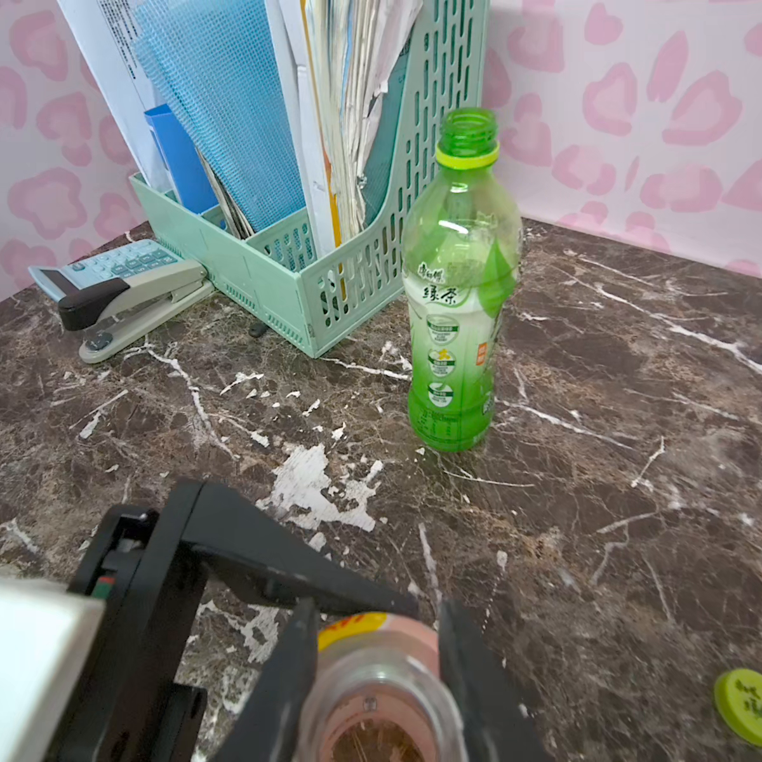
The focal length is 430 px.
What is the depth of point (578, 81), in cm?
47.8
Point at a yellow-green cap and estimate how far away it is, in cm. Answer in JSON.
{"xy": [753, 707], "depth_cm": 21.9}
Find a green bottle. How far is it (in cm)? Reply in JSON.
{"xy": [457, 296], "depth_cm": 23.2}
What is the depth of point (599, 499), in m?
0.308
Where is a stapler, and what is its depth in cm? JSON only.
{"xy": [128, 303], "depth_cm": 44.2}
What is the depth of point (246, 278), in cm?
42.9
